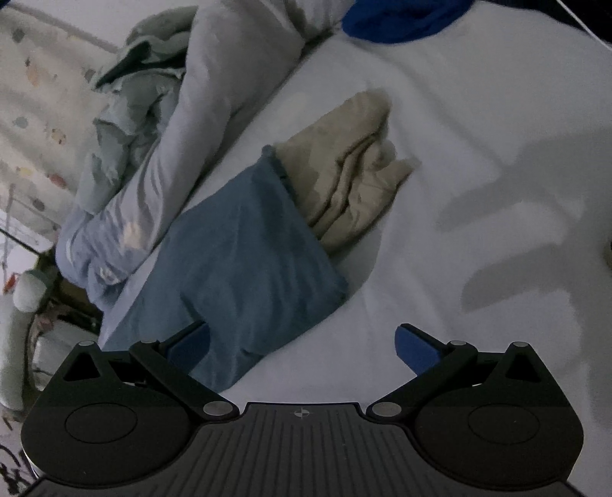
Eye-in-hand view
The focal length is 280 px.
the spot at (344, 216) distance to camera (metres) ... 0.232
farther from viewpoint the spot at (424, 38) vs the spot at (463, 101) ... spot at (424, 38)
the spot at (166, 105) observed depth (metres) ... 0.550
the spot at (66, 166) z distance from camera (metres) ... 0.988
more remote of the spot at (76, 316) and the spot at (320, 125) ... spot at (76, 316)
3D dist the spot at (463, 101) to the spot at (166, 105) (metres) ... 0.608
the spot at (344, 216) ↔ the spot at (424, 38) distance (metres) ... 0.329
